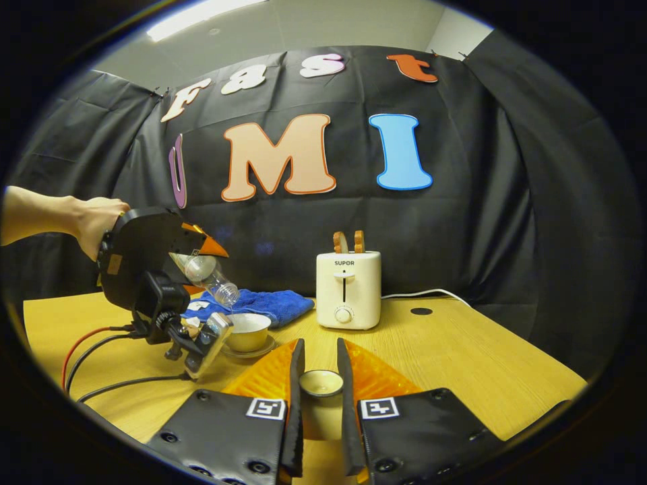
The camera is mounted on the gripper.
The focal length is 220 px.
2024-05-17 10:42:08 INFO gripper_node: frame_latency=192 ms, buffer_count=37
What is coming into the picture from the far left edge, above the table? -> A person's arm
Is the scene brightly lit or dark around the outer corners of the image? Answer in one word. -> Dark
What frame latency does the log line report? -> The log line reports a frame latency of 192 ms.
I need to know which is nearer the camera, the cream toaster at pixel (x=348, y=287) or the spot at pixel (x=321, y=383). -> spot at pixel (x=321, y=383)
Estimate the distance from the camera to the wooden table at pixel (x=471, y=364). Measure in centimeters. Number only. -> 20.4
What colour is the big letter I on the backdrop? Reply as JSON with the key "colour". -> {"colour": "blue"}
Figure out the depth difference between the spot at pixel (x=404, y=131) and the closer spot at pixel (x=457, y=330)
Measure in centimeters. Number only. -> 23.1
